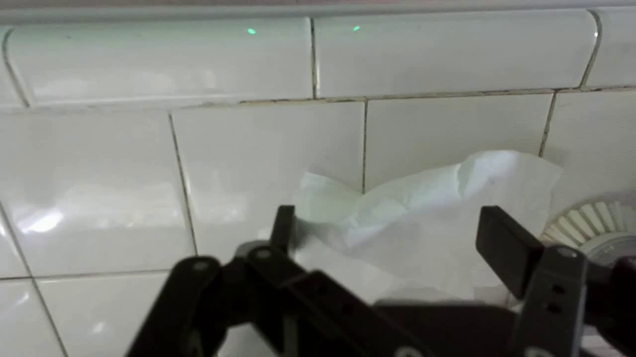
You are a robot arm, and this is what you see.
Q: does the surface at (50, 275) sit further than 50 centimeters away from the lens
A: No
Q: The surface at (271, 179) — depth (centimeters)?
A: 23 centimeters.
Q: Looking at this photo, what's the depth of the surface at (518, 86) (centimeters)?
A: Estimated at 21 centimeters.
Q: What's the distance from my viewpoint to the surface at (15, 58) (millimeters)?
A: The camera is 191 millimeters from the surface at (15, 58).
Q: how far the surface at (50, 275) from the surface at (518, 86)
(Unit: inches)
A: Best guess: 13 inches.
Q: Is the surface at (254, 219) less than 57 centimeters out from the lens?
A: Yes
